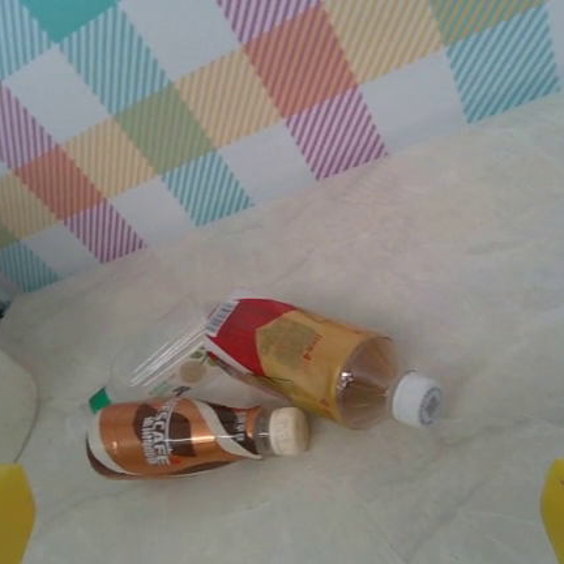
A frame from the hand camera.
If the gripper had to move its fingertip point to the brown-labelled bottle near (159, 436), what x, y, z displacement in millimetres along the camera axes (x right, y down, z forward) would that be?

[-84, 65, 266]

